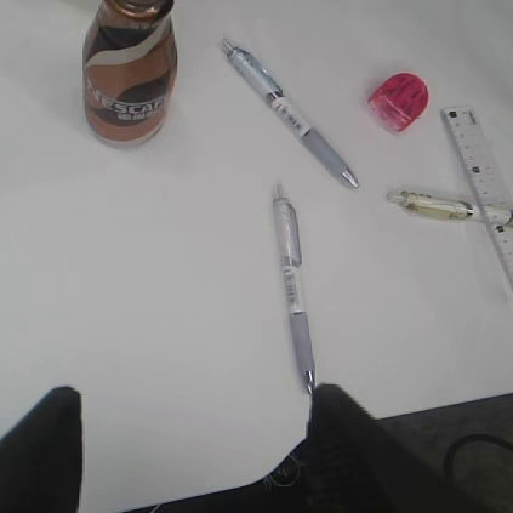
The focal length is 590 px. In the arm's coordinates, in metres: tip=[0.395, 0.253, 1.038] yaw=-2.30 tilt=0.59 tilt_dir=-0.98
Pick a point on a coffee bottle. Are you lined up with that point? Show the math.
Coffee bottle: pixel (129, 57)
Going straight down, the gripper lands at: (121, 405)
Offset right in the image ~ -0.008 m
Offset up in the image ~ 0.186 m
Image right, in the arm's axes = (cos(yaw), sin(yaw)) = (cos(-2.30), sin(-2.30)) = (-0.666, -0.746)
Image up, in the arm's axes = (-sin(yaw), cos(yaw)) = (0.746, -0.666)
Move = offset right * image right + offset up * image up = -0.008 * (-0.666, -0.746) + 0.186 * (0.746, -0.666) = (0.144, -0.118) m
New position = tip + move = (0.395, 0.253) + (0.144, -0.118) = (0.539, 0.135) m
Length of the move = sqrt(0.144**2 + (-0.118)**2) = 0.186 m
Lined up (within 0.02 m)? 0.186 >= 0.02, so no
